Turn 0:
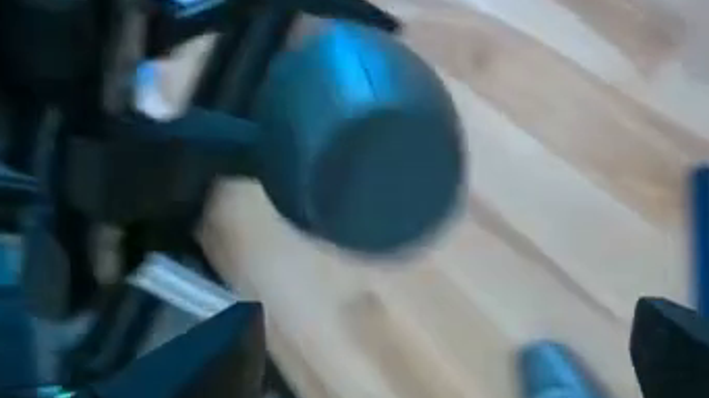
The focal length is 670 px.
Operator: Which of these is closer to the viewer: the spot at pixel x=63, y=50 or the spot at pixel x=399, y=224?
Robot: spot at pixel x=399, y=224
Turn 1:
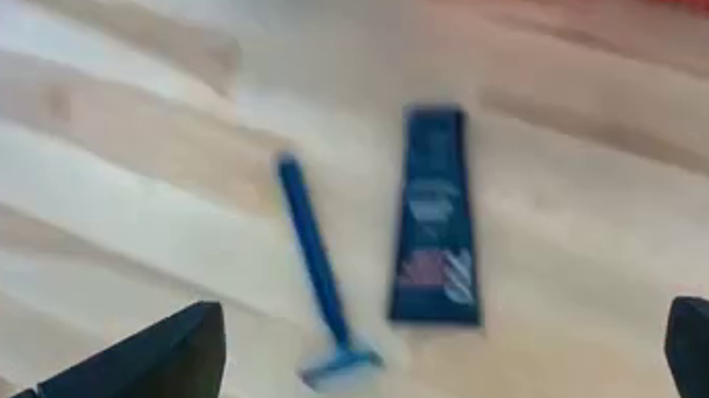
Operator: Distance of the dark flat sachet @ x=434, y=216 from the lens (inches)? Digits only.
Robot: 12
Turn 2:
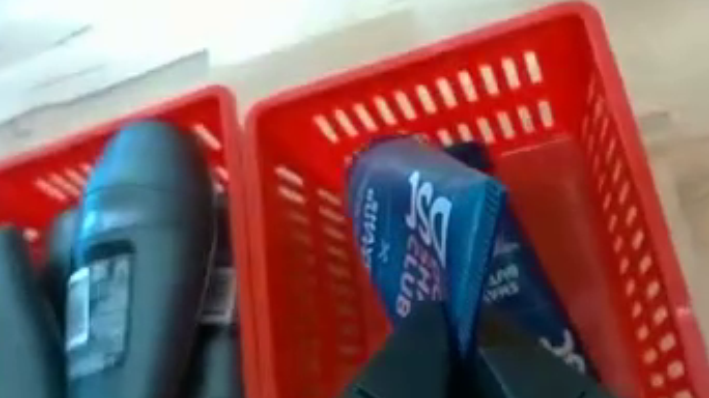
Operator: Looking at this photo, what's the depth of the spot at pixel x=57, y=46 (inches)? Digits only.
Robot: 14
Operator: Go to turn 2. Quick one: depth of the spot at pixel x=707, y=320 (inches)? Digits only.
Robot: 8
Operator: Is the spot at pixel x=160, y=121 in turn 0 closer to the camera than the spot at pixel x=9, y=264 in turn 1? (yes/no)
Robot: yes
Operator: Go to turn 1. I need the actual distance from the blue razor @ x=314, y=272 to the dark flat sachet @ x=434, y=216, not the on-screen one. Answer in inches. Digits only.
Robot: 3
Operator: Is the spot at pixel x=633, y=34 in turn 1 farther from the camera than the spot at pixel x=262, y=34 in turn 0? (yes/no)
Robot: no
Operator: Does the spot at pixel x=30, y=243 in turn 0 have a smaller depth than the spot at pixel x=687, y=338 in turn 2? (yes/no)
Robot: no
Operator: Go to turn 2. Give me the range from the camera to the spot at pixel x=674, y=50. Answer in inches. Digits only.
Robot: 9
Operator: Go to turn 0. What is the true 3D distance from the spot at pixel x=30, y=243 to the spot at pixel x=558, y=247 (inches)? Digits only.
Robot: 9
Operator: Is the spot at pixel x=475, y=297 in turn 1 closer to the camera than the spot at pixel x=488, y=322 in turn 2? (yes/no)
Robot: no
